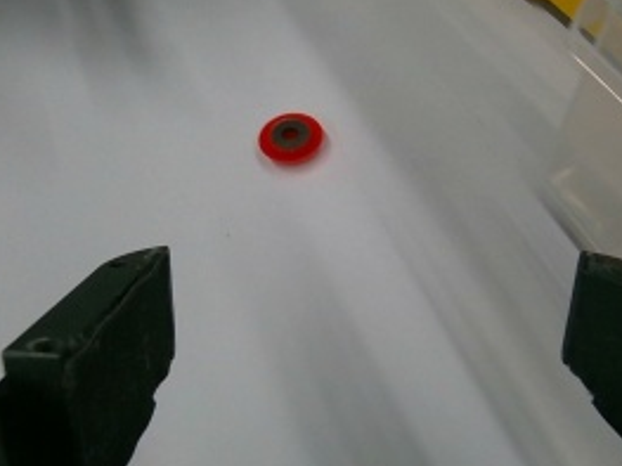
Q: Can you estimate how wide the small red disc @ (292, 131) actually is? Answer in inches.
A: approx. 1.1in
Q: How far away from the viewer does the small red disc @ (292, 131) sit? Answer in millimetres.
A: approx. 239mm
